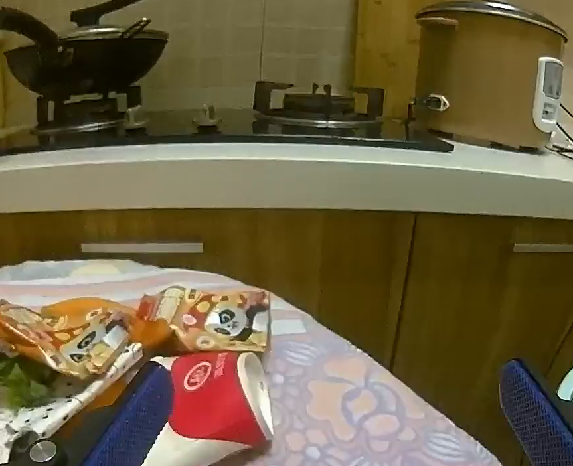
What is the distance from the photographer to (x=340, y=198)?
0.398m

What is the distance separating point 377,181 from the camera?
0.392m

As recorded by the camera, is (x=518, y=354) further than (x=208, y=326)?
Yes

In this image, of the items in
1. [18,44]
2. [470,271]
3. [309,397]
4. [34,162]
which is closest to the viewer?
[309,397]

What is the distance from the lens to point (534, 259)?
0.450 m

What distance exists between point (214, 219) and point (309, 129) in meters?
0.210

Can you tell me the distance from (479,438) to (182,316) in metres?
0.571

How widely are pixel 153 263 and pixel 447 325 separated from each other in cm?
36.3

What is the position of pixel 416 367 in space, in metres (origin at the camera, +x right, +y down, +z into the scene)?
(0.172, 0.180, 0.506)

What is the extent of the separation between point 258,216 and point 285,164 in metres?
0.063

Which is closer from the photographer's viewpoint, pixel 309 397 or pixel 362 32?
pixel 309 397

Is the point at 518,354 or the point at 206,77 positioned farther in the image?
the point at 206,77

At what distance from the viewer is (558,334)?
0.500 metres

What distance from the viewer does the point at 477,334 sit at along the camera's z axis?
0.490 metres

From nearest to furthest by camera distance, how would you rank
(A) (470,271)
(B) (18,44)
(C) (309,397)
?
(C) (309,397)
(A) (470,271)
(B) (18,44)

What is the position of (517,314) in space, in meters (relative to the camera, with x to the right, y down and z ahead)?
(0.312, 0.110, 0.482)

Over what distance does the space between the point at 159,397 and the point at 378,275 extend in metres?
0.379

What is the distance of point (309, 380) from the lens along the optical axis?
0.859 ft

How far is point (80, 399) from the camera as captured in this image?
0.556ft

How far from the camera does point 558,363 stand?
524mm

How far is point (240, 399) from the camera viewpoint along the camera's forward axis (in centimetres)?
18.6

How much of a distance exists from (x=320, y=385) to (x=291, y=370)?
0.078 feet

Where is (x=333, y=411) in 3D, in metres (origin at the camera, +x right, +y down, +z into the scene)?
(0.027, 0.111, 0.236)
